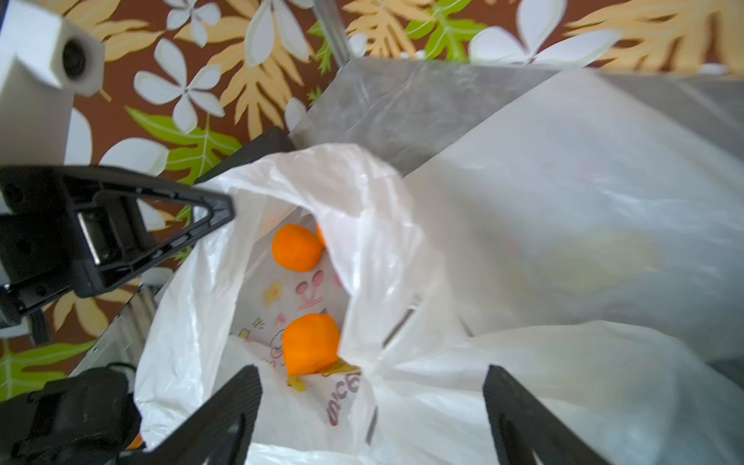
Question: In image terms, is the orange located at (x=295, y=246) left of the end effector? Write 1 for yes and 0 for no.
Answer: 1

Question: If the gripper moves 10 cm in the direction it points, is it still short of the orange located at (x=295, y=246), or not? Write 1 for yes and 0 for no.
Answer: 1

